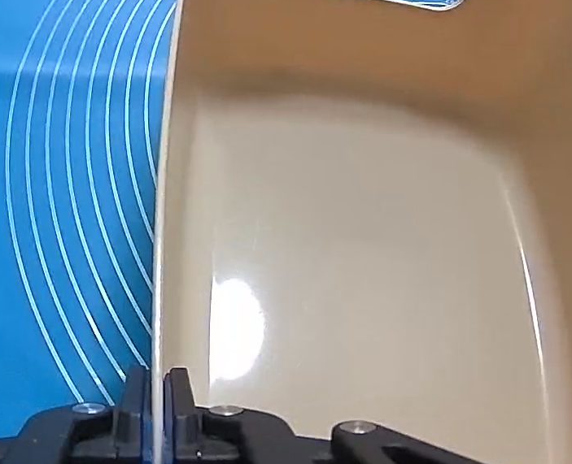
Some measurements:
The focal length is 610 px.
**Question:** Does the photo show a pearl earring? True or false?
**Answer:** False.

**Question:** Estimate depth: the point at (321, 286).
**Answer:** 26.9 centimetres from the camera.

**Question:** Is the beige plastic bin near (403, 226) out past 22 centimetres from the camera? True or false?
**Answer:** True.

